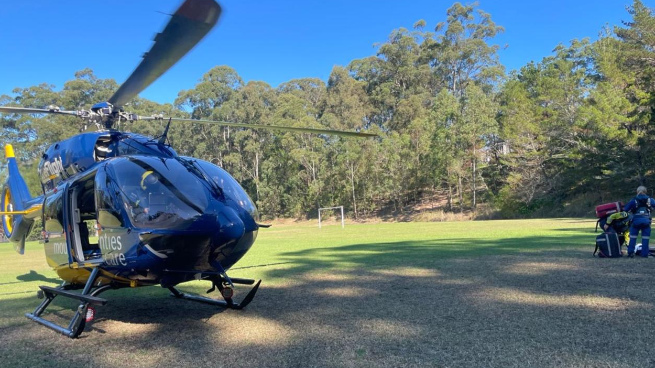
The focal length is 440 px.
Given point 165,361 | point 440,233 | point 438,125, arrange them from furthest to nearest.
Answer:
point 438,125 > point 440,233 > point 165,361

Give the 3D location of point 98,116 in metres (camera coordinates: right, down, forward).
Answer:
(-3.50, -1.03, 6.78)

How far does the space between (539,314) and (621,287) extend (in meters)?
2.15

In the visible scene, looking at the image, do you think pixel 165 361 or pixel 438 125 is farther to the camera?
pixel 438 125

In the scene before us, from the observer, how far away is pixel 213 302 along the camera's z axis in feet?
22.4

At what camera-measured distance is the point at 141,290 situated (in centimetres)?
887

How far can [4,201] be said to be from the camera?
978 centimetres

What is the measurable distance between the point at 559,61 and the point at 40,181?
152 feet

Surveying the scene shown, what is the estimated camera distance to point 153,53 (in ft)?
14.4

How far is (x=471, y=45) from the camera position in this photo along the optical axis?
6166 centimetres

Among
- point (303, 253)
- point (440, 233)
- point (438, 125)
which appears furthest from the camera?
point (438, 125)

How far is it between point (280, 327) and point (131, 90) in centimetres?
355

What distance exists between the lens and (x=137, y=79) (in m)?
5.21

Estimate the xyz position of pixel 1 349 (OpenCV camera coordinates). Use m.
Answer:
(-3.79, 1.92, 5.14)

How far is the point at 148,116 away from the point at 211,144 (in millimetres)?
55516

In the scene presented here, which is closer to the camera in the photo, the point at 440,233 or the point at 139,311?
the point at 139,311

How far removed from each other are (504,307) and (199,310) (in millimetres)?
4434

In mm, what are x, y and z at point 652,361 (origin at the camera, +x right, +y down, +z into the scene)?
(2785, 1524, 3809)

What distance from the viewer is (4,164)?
5324 cm

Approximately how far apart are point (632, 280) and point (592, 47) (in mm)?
45407

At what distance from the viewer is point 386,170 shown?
48185mm

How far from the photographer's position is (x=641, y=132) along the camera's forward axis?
3184cm

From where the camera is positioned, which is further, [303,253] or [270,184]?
[270,184]
